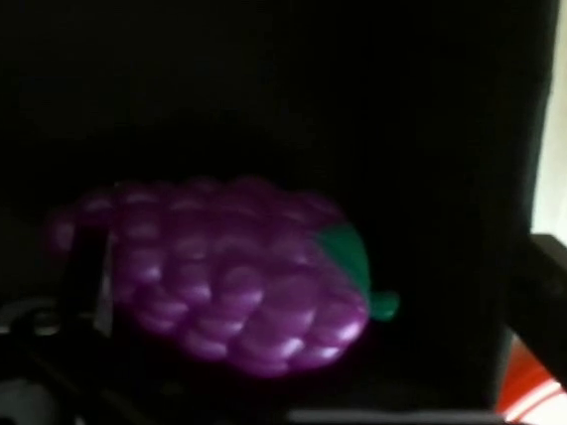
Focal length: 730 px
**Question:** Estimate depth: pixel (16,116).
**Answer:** 171 mm

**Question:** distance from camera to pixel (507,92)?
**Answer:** 158 mm

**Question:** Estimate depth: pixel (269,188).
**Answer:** 180 mm

